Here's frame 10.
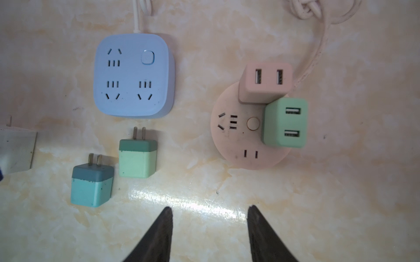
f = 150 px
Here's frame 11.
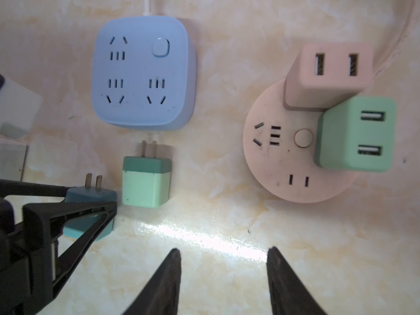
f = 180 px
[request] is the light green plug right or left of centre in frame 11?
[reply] left
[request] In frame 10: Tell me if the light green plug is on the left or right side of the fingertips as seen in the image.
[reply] right
